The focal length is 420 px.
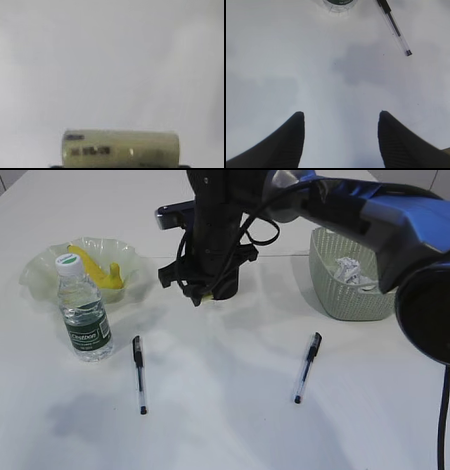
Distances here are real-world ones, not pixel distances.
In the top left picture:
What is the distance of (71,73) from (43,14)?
3.2 centimetres

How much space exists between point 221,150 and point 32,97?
97 mm

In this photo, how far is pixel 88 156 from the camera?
0.367ft

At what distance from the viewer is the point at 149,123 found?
0.21 meters

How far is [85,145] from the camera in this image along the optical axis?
11.2 cm

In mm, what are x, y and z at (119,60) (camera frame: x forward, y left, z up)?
(205, -4, 11)

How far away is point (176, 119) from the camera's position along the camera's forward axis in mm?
206

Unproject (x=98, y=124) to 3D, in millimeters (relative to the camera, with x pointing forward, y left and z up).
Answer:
(207, 7, -20)

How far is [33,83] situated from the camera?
206mm

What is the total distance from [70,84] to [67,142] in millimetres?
94

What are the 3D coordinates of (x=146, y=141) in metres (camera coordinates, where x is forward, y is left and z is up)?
(0.114, -0.009, -0.016)

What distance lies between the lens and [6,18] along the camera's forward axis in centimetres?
20.5

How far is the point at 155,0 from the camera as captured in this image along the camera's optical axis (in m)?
0.20

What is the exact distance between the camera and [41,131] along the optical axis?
0.21 metres

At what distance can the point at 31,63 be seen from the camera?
0.675ft

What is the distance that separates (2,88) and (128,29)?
0.224 feet

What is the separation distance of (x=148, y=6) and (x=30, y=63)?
6.4 cm
